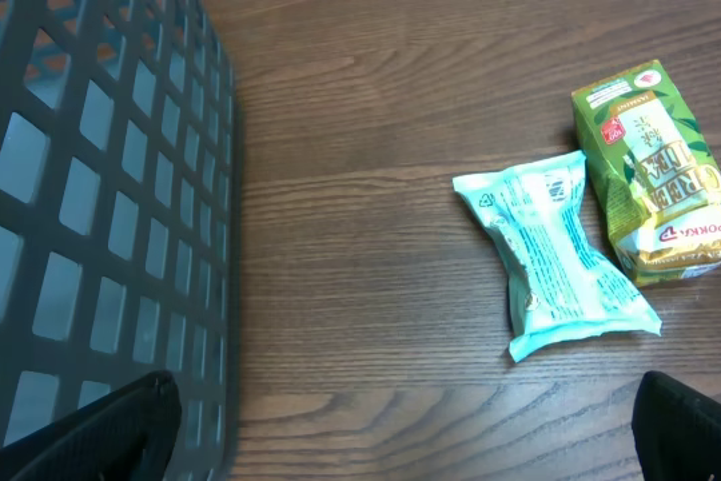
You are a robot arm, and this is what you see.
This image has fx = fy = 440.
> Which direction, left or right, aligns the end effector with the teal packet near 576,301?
right
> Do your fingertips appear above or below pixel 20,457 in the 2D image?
above
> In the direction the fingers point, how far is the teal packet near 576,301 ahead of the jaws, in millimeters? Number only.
128
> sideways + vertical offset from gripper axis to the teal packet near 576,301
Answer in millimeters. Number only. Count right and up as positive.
98, -62
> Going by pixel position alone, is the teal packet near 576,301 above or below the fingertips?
above
